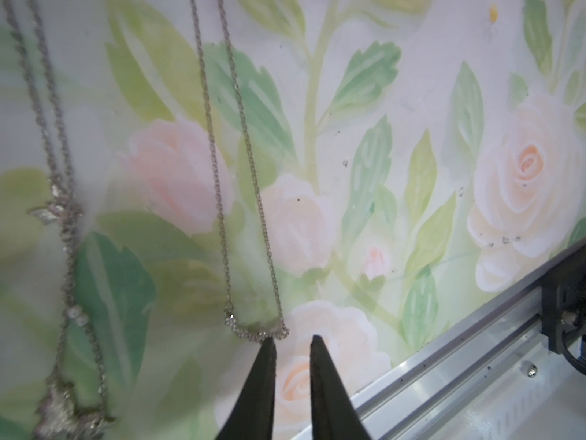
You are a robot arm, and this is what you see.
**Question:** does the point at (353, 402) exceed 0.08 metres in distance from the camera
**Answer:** yes

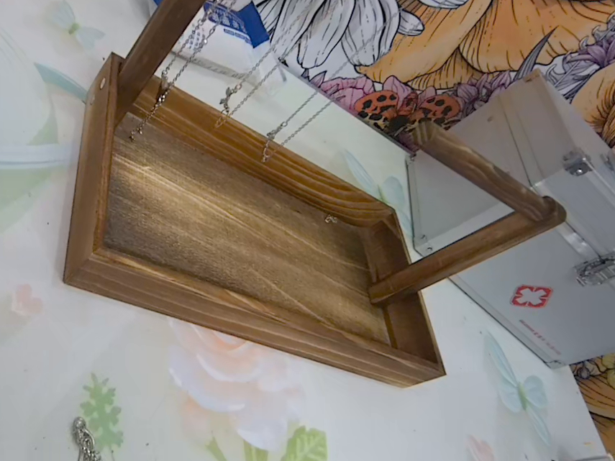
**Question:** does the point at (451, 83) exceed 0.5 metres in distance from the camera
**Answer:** yes

